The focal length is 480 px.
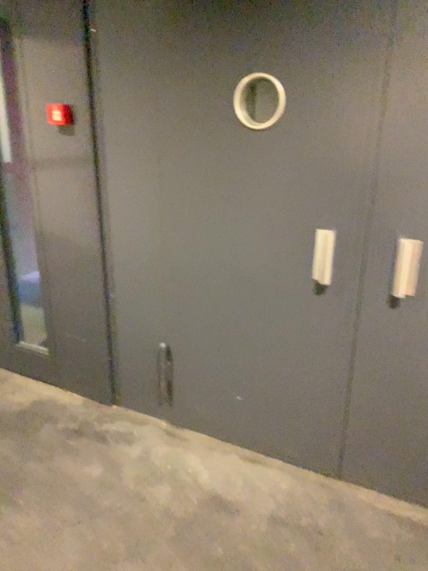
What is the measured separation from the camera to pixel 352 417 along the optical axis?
1.99 metres

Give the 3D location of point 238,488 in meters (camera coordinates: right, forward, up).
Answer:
(0.11, 2.05, -0.89)

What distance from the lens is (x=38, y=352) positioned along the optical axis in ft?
9.28

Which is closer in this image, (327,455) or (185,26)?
(185,26)

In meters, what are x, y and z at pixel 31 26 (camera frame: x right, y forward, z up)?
(-0.81, 2.12, 1.12)

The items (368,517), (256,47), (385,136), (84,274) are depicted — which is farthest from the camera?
(84,274)

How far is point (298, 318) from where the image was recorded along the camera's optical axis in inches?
77.4

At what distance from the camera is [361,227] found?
1740 millimetres

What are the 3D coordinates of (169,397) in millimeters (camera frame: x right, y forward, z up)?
(-222, 2430, -598)

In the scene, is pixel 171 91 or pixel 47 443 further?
pixel 47 443

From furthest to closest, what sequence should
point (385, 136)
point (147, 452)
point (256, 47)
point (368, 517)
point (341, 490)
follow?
point (147, 452) > point (341, 490) > point (368, 517) > point (256, 47) > point (385, 136)

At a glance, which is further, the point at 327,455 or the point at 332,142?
the point at 327,455

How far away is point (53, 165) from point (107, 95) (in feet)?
1.49

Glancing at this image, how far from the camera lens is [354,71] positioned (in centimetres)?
160

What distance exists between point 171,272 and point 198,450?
2.83 feet

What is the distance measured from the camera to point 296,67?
1.68 m

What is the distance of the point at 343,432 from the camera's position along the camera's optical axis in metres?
2.03

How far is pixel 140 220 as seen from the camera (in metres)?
2.19

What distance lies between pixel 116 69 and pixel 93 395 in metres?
1.67

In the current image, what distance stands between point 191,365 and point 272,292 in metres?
0.60

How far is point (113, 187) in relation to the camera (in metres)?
2.20

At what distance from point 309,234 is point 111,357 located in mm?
1282

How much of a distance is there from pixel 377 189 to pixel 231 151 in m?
0.57
